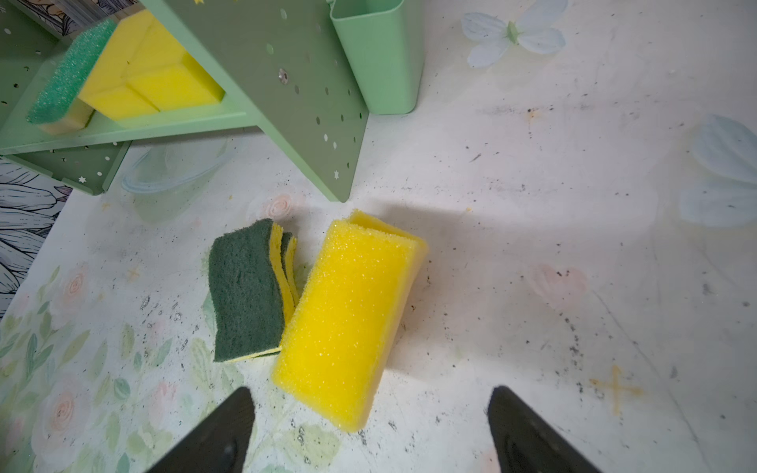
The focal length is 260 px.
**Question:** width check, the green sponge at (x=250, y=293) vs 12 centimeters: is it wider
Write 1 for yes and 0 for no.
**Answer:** 0

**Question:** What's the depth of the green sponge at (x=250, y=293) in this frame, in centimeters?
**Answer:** 23.0

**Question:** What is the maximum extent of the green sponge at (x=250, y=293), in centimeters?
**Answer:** 11.1

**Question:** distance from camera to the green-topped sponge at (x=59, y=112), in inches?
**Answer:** 10.1

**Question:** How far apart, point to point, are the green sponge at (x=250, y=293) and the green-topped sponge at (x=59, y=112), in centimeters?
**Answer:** 25.5

